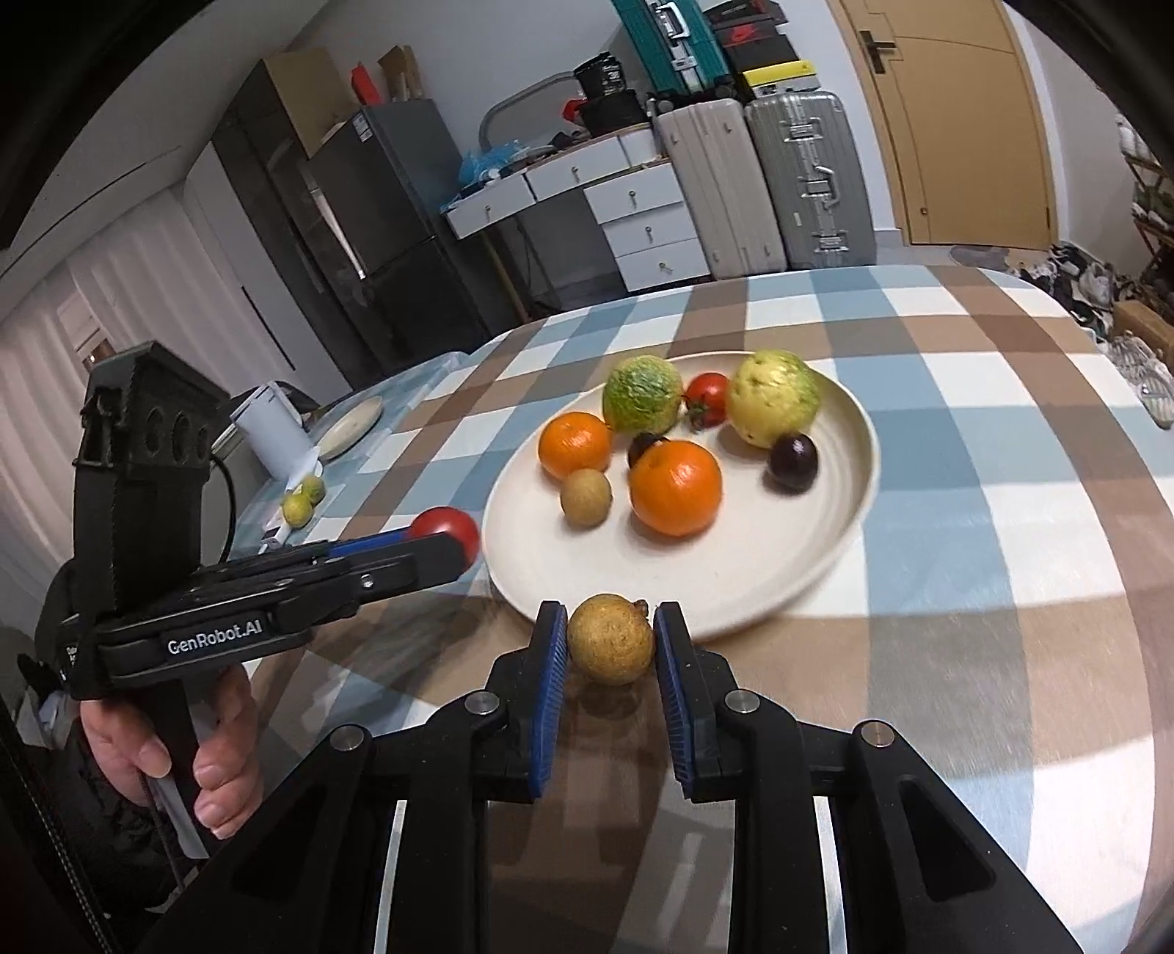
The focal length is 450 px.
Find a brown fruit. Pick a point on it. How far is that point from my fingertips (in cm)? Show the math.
Where the fingertips would meet: pixel (612, 633), depth ≈ 12.9 cm
Brown fruit: pixel (611, 641), depth ≈ 11.7 cm
Forward = object depth − fingertip depth = 11.7 − 12.9 = -1.2 cm
Right of the fingertips ≈ 0.0 cm
Down from the fingertips ≈ -0.1 cm
Straight-line distance = √(forward² + right² + down²) = √((-1.2)² + 0.0² + (-0.1)²) = 1.2 cm
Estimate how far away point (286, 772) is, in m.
0.184
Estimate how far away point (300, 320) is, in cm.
230.3
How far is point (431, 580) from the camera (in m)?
0.160
